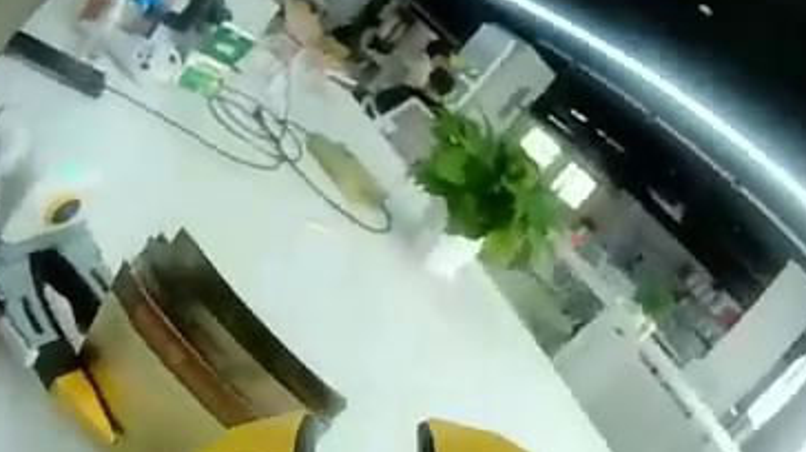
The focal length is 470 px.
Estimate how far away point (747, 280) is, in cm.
426.2
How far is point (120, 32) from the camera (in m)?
0.683
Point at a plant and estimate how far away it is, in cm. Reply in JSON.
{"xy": [479, 169], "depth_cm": 84.0}
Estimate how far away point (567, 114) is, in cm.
570.7
